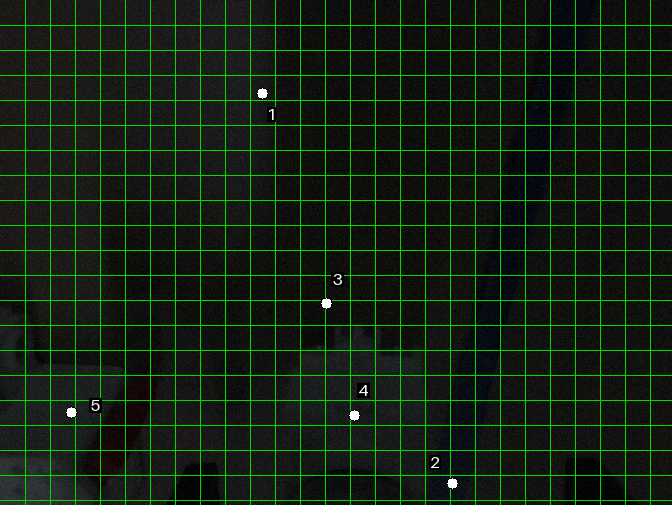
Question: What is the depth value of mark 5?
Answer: roughly 14.2 cm

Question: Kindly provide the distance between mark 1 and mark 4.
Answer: roughly 7.0 cm

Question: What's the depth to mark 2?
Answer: roughly 17.2 cm

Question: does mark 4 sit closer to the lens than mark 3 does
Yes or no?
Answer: yes

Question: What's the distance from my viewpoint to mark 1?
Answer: roughly 13.1 cm

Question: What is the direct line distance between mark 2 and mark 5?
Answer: roughly 10.4 cm

